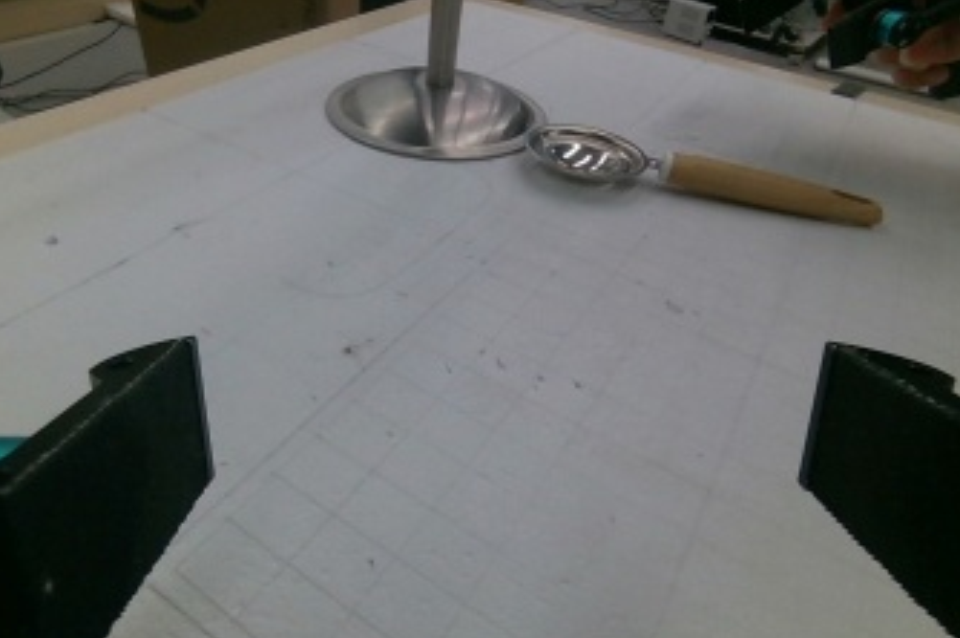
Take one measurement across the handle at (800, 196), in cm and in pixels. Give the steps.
Physical size: about 12.5 cm
Edge pixels: (666, 167), (882, 215)
Apparent size = sqrt((882 - 666)^2 + (215 - 167)^2) = 221 px
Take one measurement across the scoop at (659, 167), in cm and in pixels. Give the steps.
Physical size: about 20.4 cm
Edge pixels: (526, 141), (881, 212)
Apparent size = sqrt((881 - 526)^2 + (212 - 141)^2) = 362 px
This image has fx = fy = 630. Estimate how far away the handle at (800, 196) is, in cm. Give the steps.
Distance = focal length * physical size / apparent size = 630 * 12.5 / 221 = 35.6 cm
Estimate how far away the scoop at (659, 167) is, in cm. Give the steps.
Distance = focal length * physical size / apparent size = 630 * 20.4 / 362 = 35.5 cm
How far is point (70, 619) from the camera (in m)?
0.062
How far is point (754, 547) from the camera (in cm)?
19.2
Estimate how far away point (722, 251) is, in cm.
32.1
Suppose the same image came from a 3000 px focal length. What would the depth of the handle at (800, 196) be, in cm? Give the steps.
Distance = focal length * physical size / apparent size = 3000 * 12.5 / 221 = 169.7 cm
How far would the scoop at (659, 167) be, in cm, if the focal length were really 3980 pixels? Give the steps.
Distance = focal length * physical size / apparent size = 3980 * 20.4 / 362 = 224.3 cm
